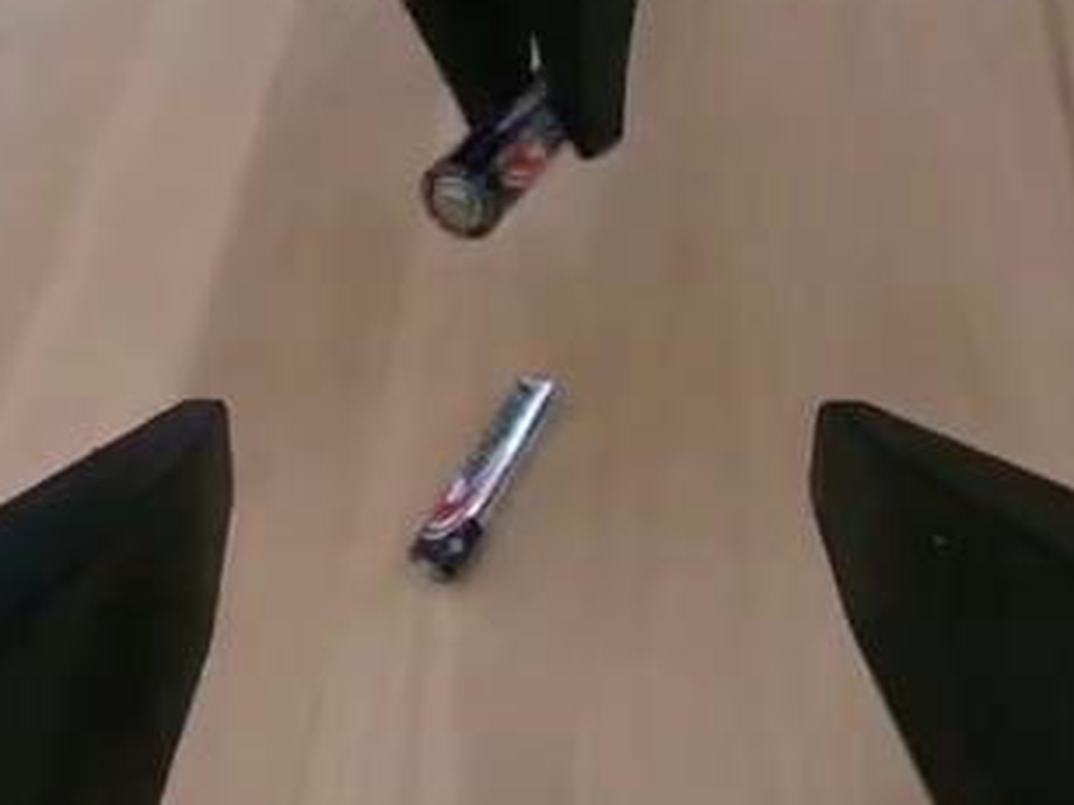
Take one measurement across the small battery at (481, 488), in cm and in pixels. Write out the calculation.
Real size ≈ 4.6 cm
Edge pixels: (427, 572), (551, 382)
Apparent size = √((551 − 427)² + (572 − 382)²) = 227 px
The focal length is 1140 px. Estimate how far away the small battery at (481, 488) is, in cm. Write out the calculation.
Distance from the camera = focal length × real size / apparent size = 1140 × 4.6 / 227 = 23.1 cm
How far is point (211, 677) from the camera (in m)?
0.216
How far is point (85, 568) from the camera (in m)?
0.071
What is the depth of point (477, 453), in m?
0.227
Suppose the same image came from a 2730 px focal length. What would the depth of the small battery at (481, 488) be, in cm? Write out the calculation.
Distance from the camera = focal length × real size / apparent size = 2730 × 4.6 / 227 = 55.3 cm
